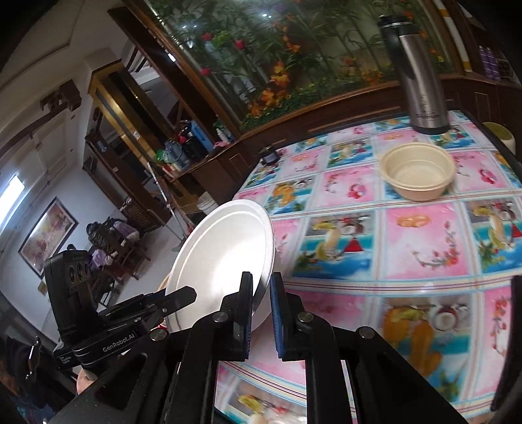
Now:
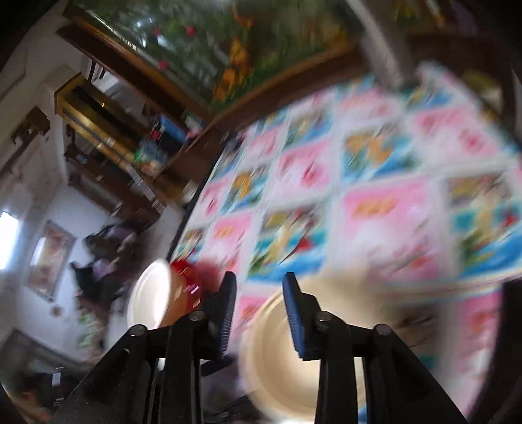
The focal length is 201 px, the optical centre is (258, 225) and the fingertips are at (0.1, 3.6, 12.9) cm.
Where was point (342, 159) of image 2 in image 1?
[383, 181]
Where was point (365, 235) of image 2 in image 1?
[406, 241]
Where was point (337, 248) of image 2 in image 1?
[383, 251]
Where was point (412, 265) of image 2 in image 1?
[445, 265]
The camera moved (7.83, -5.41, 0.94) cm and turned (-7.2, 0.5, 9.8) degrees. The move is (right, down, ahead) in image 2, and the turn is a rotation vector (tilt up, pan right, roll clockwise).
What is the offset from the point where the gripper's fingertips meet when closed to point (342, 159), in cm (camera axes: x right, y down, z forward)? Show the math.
Same point in image 1: (383, 181)
Lens distortion: too large to triangulate
Estimated depth ≈ 30.5 cm
Right of the camera ≈ 14.3 cm
Down from the camera ≈ -11.2 cm
From the fingertips = (right, down, depth) - fingertips = (14.3, -11.2, 30.5) - (0.1, 3.6, 12.9) = (14.2, -14.8, 17.6) cm
Is that point where the fingertips would close? no
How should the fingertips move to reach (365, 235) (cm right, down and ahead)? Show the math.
Same point in image 1: (406, 241)
Lens distortion: too large to triangulate
Estimated depth ≈ 21.9 cm
Right of the camera ≈ 13.0 cm
Down from the camera ≈ 1.2 cm
From the fingertips = (right, down, depth) - fingertips = (13.0, 1.2, 21.9) - (0.1, 3.6, 12.9) = (12.9, -2.4, 9.0) cm
Is that point where the fingertips would close? no
